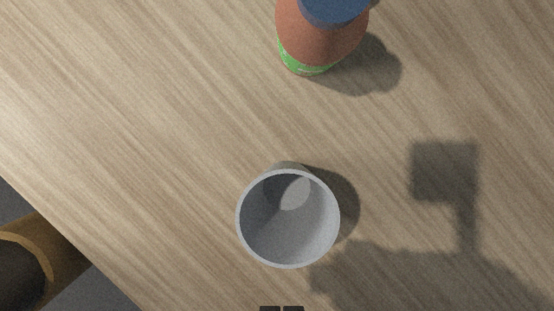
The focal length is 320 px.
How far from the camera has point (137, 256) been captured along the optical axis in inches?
12.36

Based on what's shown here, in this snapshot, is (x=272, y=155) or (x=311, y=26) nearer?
(x=311, y=26)

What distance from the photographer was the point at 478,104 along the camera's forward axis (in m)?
0.281

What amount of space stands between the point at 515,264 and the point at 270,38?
12.39 inches

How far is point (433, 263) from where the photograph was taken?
30.8cm

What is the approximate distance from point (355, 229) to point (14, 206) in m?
0.578

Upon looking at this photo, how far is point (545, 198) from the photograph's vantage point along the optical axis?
0.964 feet

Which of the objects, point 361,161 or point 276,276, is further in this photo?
point 276,276

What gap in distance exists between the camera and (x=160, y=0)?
27.2 cm

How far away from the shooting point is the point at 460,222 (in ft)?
0.984

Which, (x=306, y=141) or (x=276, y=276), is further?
(x=276, y=276)

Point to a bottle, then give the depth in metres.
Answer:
(316, 39), 0.151 metres

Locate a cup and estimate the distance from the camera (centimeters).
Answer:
(287, 217), 28.5 centimeters

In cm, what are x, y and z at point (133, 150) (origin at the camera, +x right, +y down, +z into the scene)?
(-13.3, -0.4, 29.6)

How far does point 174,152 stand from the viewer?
0.968 feet

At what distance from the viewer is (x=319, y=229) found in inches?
9.42

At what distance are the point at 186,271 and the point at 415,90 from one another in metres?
0.276

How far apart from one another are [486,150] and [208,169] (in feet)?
0.834

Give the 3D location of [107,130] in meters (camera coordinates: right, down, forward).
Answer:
(-0.156, -0.024, 0.293)
